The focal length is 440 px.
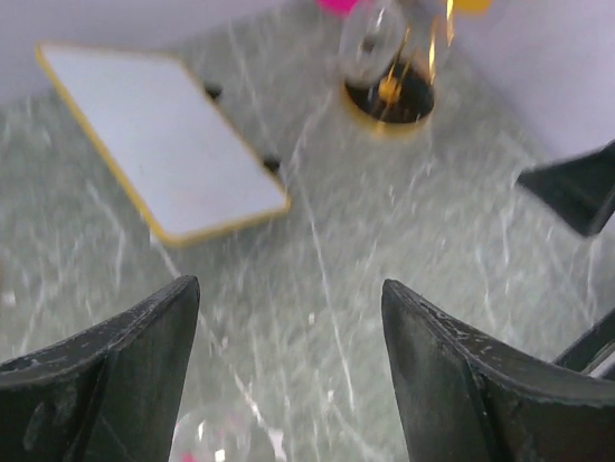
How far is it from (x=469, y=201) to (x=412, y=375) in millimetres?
587

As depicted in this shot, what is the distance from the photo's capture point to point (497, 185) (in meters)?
0.688

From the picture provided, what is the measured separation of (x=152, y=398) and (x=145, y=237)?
0.482 m

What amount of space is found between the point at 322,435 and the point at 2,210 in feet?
1.595

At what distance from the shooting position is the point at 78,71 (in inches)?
19.73

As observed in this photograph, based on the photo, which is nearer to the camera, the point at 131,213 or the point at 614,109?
the point at 131,213

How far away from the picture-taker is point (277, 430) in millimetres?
500

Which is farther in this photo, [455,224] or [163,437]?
[455,224]

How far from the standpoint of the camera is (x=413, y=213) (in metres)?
0.642

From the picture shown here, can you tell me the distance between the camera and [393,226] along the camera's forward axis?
628mm

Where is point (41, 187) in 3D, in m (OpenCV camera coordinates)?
(-0.350, -0.058, 0.563)

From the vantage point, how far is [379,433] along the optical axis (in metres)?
0.517

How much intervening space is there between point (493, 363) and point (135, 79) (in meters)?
0.578

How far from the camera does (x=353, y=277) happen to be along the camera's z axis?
0.587 m

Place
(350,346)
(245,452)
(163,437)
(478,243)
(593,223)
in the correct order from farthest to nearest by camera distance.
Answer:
(478,243)
(350,346)
(245,452)
(593,223)
(163,437)

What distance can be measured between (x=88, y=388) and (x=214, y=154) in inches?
19.54

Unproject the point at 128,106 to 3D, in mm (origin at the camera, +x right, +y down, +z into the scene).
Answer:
(-214, -148, 514)

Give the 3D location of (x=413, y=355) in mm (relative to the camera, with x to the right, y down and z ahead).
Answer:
(30, 35, 125)

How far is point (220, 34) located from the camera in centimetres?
71.3

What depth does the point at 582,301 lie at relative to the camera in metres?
0.633

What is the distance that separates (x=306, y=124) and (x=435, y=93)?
23.7 centimetres

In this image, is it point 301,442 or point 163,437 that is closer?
point 163,437

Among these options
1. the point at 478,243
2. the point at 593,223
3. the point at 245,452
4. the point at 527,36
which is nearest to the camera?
the point at 593,223
